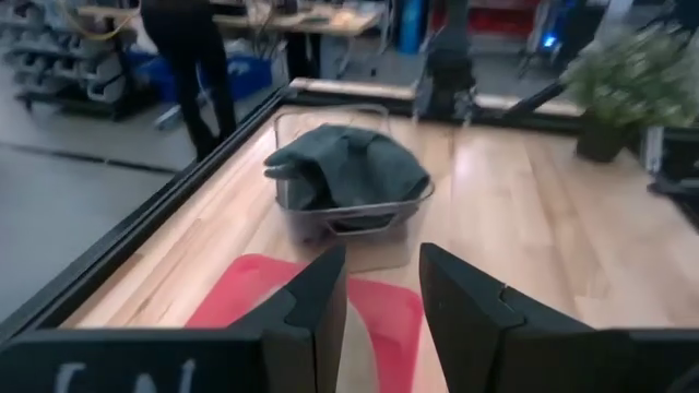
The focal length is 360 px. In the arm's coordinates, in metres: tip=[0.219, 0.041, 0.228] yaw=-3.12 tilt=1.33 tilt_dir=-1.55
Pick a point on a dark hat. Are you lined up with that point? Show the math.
Dark hat: at (345, 175)
Spot straight below the gripper: below the image
Gap right in the image ≈ -0.018 m
Gap up in the image ≈ 0.280 m
Image right, in the arm's axes = (cos(yaw), sin(yaw)) = (cos(-3.12), sin(-3.12)) = (-1.000, -0.022)
Image up, in the arm's axes = (-sin(yaw), cos(yaw)) = (0.022, -1.000)
Move = gap right × image right + gap up × image up = -0.018 × (-1.000, -0.022) + 0.280 × (0.022, -1.000) = (0.024, -0.280) m
Goal = tip + move = (0.219, 0.041) + (0.024, -0.280) = (0.243, -0.239) m
Distance to move = √(0.024² + (-0.280)²) = 0.281 m
Lined up (within 0.02 m)? 0.281 ≥ 0.02, so no
